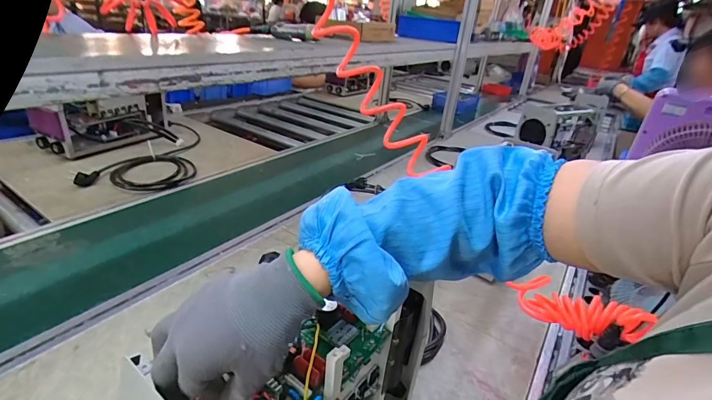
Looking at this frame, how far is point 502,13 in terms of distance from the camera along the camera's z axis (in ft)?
7.194

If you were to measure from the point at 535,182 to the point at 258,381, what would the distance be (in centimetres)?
25.0

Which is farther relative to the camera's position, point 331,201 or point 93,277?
point 93,277

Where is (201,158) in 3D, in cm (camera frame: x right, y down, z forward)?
(-52.8, -14.0, 127.1)

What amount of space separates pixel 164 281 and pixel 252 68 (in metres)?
0.448

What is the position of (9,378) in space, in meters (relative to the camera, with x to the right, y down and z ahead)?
(-0.474, 0.245, 0.510)

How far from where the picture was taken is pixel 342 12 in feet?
4.020

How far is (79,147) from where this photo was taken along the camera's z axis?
1199 millimetres

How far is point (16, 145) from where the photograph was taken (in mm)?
1183

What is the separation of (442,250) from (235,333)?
160 mm

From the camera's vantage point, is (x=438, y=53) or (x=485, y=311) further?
(x=438, y=53)

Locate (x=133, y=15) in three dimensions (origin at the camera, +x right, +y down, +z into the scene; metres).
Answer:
(-0.507, -0.420, 0.848)

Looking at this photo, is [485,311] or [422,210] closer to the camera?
[422,210]

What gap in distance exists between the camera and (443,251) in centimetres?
28.7

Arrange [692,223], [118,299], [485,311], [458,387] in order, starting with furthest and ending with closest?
[485,311]
[118,299]
[458,387]
[692,223]

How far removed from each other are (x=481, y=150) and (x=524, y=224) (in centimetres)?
7.1

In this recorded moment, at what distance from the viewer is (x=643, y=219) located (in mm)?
229

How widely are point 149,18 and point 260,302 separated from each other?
2.883ft

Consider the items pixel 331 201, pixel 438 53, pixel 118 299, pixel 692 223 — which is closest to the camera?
pixel 692 223

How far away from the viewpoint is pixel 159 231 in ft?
2.805

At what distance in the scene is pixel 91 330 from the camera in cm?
59.2

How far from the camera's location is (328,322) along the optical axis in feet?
1.276

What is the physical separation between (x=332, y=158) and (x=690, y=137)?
3.368 feet
